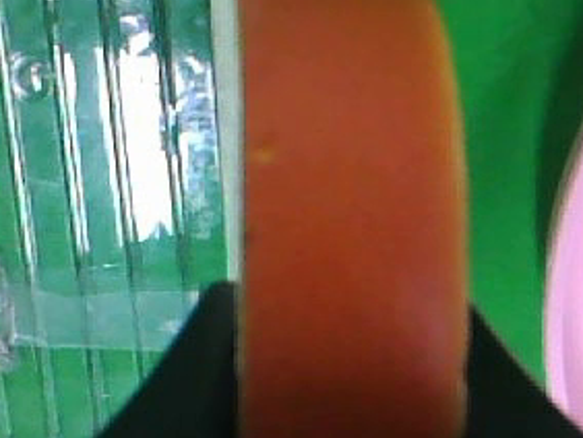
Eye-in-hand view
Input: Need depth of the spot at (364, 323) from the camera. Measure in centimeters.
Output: 8.1 cm
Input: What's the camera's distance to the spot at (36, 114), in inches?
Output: 8.5 in
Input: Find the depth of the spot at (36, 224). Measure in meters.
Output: 0.224 m
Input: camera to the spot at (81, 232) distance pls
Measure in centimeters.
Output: 22.4 cm
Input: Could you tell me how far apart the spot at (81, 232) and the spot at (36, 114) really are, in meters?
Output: 0.028 m
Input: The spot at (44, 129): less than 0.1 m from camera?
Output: no
